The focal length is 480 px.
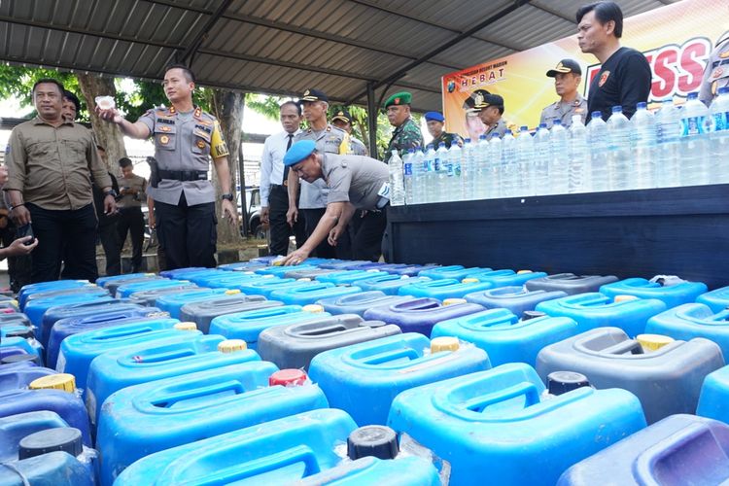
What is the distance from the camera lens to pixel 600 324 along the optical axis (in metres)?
1.02

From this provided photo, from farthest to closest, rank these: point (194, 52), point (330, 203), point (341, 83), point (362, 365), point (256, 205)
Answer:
point (256, 205), point (341, 83), point (194, 52), point (330, 203), point (362, 365)

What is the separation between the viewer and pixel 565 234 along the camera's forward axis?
1874 millimetres

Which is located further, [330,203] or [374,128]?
[374,128]

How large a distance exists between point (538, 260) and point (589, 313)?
971 millimetres

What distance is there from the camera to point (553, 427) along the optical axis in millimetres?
567

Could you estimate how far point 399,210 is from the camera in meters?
2.64

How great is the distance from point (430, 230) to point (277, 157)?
6.89 ft

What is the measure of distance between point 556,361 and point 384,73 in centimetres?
521

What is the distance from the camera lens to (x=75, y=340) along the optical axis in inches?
42.0

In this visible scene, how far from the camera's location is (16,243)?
2266mm

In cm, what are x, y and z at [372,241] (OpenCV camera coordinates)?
(6, -1, 349)

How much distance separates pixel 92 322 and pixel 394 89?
5.60 m

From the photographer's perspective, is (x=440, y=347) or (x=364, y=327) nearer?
(x=440, y=347)

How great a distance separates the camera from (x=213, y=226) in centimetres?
312

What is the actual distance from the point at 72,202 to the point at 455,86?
4.61m

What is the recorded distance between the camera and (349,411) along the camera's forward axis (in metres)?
0.76

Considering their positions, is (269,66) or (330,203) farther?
(269,66)

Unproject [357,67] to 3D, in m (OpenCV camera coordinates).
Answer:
(-0.08, -1.93, 5.30)

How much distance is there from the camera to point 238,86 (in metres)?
5.02

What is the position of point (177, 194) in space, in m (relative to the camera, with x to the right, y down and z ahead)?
(-1.14, -0.29, 2.95)

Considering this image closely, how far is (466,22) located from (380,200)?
281 centimetres

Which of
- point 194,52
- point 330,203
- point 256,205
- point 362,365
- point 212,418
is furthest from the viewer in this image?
point 256,205
